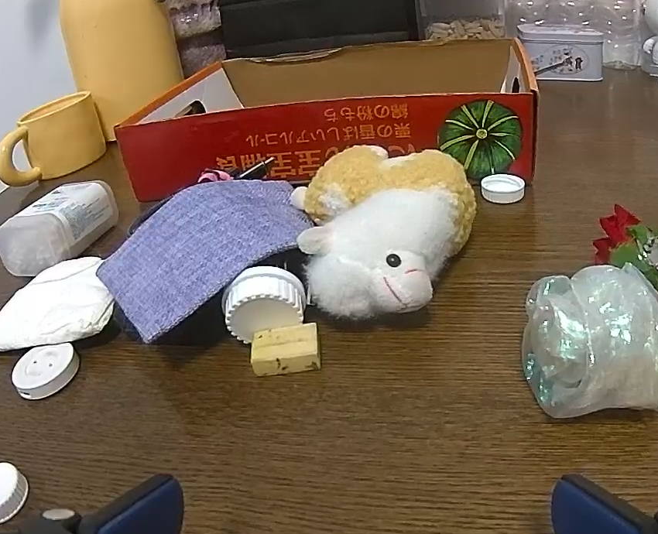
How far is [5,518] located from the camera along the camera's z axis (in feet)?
0.680

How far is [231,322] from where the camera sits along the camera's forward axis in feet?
0.882

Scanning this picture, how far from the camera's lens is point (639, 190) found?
1.225 feet

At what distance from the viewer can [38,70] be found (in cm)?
96.4

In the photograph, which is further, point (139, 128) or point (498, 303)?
point (139, 128)

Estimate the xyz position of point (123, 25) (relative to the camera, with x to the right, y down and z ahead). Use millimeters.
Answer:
(-245, -293, 617)

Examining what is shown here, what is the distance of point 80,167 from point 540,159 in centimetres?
48.8

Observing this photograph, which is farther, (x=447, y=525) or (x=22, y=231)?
(x=22, y=231)

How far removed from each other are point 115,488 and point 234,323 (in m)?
0.095

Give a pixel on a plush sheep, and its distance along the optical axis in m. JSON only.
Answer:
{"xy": [379, 239], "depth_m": 0.265}

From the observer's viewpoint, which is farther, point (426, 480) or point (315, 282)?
point (315, 282)

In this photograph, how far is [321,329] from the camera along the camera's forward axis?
287 millimetres

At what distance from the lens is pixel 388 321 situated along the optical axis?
0.939 feet

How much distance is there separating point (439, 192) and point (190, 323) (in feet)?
0.493

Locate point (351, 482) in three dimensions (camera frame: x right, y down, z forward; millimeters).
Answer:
(8, 80, 206)

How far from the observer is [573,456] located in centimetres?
19.7

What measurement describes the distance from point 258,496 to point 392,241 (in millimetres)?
128

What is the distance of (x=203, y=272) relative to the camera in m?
0.274
